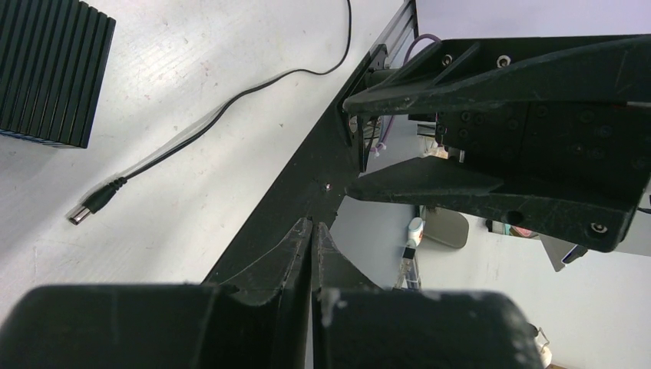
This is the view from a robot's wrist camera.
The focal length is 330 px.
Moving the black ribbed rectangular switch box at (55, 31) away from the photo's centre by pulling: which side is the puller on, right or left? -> left
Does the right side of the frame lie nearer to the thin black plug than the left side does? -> no
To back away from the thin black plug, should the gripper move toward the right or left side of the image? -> right
